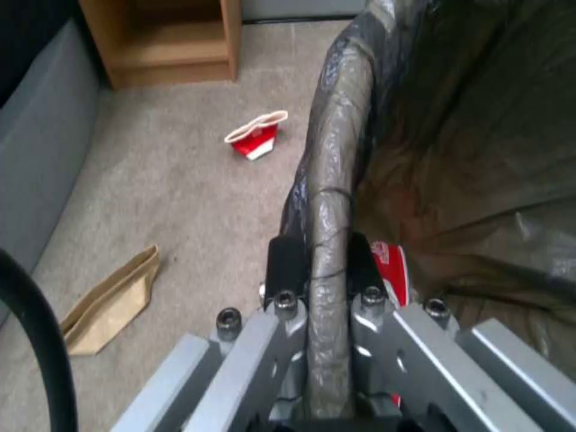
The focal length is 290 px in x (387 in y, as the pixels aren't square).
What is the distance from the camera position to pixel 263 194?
67.5 centimetres

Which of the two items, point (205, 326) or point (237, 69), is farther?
point (237, 69)

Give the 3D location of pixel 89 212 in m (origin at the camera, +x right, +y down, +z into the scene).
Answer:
(-0.443, -0.013, 0.655)

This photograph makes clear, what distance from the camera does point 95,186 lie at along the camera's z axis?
695mm

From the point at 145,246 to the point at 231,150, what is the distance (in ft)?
0.912

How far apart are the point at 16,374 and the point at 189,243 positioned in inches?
12.43

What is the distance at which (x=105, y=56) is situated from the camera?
88.0cm

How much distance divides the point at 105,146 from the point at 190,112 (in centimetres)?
23.2

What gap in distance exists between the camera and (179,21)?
1041mm

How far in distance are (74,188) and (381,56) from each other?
0.774 metres

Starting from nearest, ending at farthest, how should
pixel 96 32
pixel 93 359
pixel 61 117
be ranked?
pixel 93 359
pixel 61 117
pixel 96 32

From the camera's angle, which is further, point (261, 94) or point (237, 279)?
point (261, 94)

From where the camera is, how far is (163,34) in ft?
3.264

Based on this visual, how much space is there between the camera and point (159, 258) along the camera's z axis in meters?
0.577

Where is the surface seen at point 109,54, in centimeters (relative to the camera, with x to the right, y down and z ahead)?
(-55.0, -38.5, 90.0)

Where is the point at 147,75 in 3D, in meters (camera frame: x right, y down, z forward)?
(-0.446, -0.349, 0.935)

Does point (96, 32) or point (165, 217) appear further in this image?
point (96, 32)

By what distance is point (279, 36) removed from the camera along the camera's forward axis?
1.075 m

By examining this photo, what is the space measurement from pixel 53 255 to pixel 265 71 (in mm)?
690

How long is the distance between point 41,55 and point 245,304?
0.599 metres

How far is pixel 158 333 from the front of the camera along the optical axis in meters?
0.514

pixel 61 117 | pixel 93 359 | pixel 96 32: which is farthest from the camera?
pixel 96 32

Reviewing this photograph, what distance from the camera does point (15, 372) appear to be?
1.577ft
